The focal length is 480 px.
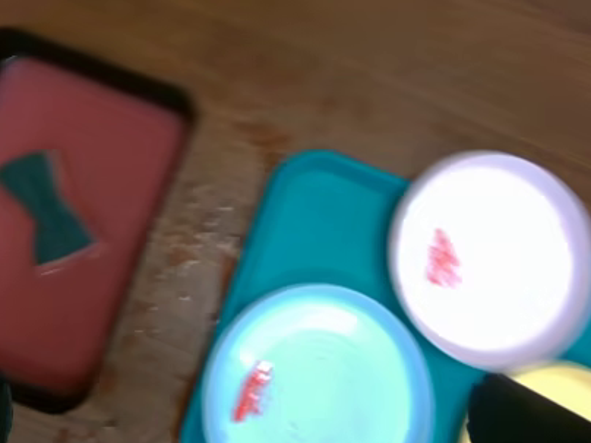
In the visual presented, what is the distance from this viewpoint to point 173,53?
43.3cm

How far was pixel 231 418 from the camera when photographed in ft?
1.24

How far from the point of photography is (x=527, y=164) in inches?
17.39

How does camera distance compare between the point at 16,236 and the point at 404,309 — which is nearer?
the point at 16,236

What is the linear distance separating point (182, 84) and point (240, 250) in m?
0.16

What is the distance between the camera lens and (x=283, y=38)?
1.521 ft

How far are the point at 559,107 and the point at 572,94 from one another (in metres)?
0.02

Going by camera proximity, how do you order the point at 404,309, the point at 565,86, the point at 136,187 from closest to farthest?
the point at 136,187 < the point at 404,309 < the point at 565,86

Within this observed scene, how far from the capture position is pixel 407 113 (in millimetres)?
478

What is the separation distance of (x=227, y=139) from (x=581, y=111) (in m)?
0.37

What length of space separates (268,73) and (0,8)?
251mm

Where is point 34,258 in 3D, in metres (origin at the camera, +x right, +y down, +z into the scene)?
(-0.209, 0.029, 0.359)

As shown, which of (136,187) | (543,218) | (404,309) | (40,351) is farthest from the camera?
(543,218)

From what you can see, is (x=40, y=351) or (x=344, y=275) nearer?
(x=40, y=351)

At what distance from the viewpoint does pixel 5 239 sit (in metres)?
0.36

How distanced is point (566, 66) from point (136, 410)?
21.41 inches

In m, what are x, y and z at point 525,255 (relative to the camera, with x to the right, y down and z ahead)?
(0.207, 0.031, 0.456)

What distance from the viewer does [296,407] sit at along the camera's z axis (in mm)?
391

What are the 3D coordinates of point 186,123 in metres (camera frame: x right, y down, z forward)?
(-0.098, -0.087, 0.416)

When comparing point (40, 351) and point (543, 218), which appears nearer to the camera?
point (40, 351)

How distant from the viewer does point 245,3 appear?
462mm

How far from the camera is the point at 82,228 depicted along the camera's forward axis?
373mm

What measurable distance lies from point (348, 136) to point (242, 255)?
154 mm
